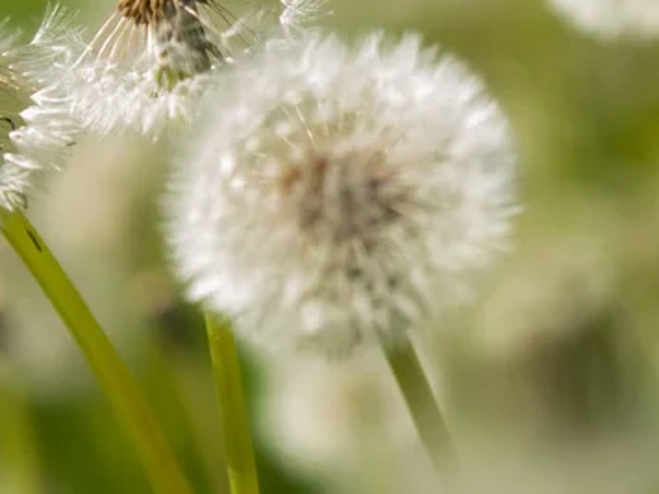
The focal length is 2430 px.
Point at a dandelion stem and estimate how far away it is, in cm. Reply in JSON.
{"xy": [424, 411], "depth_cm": 28.4}
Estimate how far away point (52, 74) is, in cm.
31.1
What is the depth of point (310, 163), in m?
0.308
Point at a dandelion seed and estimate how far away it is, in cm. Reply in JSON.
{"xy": [341, 193], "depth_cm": 30.5}
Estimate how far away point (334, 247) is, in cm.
30.2
